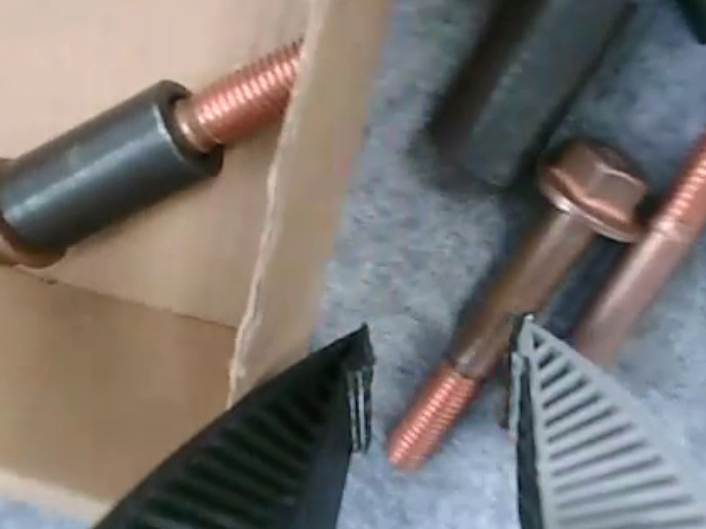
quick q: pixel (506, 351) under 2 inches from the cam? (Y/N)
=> N
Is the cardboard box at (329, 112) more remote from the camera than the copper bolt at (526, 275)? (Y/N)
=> N
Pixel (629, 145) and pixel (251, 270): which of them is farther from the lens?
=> pixel (251, 270)
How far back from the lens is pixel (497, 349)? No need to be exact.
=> 6 inches
